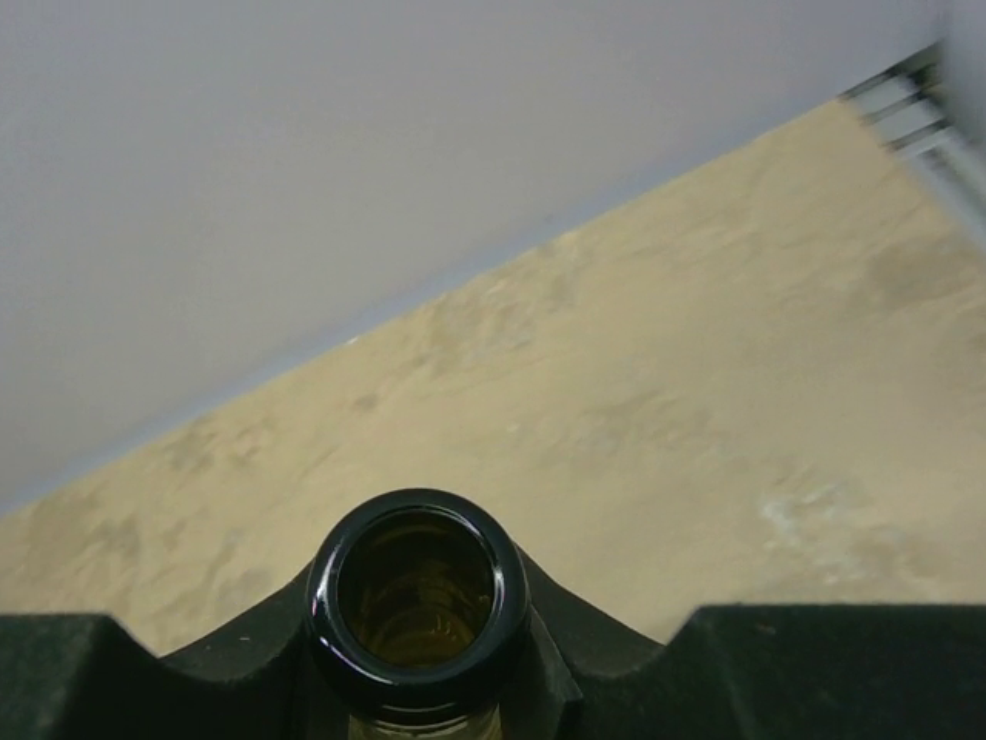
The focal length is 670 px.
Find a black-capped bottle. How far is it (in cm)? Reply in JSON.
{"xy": [419, 597], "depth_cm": 11.6}
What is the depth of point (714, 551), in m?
0.367
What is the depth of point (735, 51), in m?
0.427
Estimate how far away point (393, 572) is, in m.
0.109
